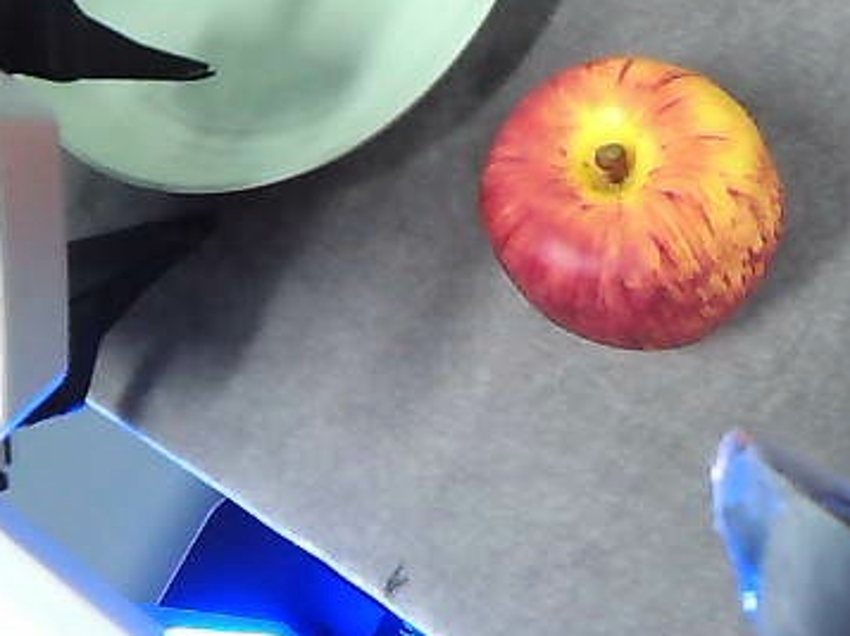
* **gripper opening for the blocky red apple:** 7 cm
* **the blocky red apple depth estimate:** 25 cm
